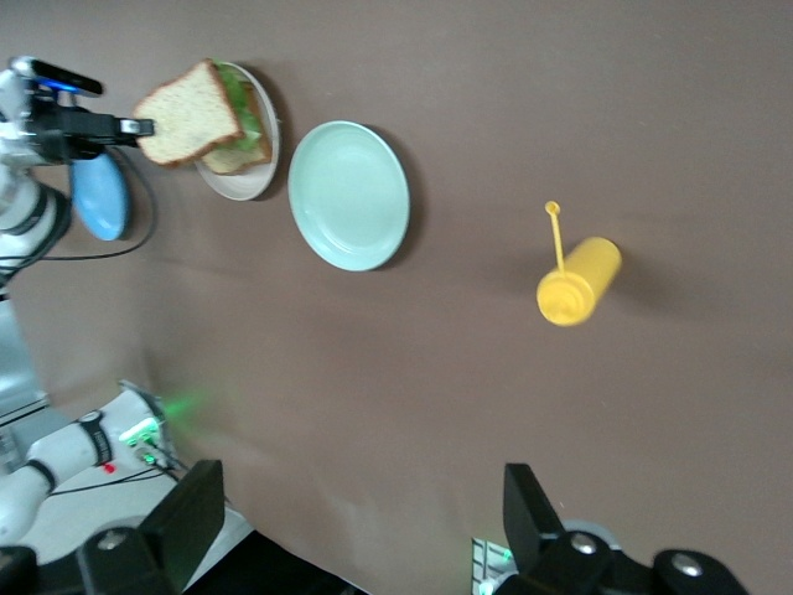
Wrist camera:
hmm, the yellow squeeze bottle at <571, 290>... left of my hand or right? right
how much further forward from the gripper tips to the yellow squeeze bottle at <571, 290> Still 0.232 m.
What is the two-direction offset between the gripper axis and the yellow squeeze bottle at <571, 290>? You'd move 0.153 m right and 0.040 m up.
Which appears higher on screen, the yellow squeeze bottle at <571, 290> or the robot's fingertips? The yellow squeeze bottle at <571, 290> is higher in the photo.
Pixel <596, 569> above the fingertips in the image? No.
